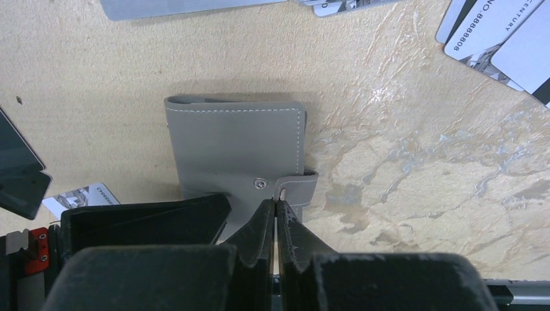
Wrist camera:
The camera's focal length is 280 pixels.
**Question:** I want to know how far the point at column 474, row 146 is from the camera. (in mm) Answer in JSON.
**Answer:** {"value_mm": 170}

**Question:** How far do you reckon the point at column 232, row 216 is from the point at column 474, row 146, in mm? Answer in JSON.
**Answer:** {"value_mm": 159}

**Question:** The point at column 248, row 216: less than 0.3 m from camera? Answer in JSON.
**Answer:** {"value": true}

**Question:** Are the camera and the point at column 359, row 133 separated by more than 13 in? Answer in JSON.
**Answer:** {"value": false}

